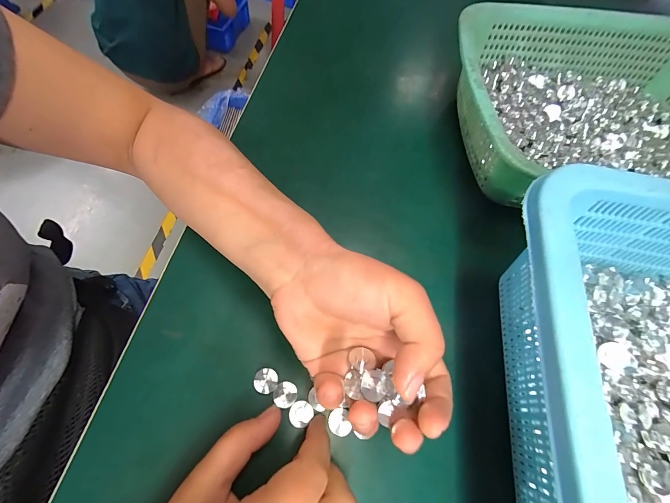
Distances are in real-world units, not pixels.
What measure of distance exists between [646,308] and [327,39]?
1.441m

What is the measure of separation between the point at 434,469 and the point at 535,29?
1.360 feet

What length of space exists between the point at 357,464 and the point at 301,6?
157.2cm

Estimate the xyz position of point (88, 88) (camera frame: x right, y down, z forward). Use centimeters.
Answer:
(-16.5, -10.9, 20.4)

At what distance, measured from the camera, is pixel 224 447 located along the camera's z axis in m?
0.165

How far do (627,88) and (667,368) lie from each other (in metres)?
0.337

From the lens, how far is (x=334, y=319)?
16.6 cm

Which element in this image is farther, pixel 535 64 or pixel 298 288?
pixel 535 64

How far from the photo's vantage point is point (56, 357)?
0.828 ft

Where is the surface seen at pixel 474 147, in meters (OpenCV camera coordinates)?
(0.127, -0.094, 0.278)

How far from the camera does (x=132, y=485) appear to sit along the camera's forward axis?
177 mm

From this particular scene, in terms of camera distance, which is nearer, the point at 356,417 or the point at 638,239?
the point at 356,417

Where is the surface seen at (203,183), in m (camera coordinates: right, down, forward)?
(-0.086, -0.044, 0.200)

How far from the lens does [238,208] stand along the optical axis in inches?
7.34

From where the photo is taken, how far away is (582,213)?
0.190 m

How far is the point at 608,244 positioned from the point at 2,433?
447 millimetres

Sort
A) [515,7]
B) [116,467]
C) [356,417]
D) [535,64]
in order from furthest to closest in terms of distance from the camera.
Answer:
[535,64]
[515,7]
[116,467]
[356,417]

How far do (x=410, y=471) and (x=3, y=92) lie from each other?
32.0cm

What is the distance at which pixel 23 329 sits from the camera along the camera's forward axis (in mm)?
231

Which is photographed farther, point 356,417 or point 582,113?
point 582,113

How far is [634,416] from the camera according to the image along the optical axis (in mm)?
178

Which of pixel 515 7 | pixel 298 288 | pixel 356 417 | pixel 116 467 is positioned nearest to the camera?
pixel 356 417

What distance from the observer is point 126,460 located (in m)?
0.185
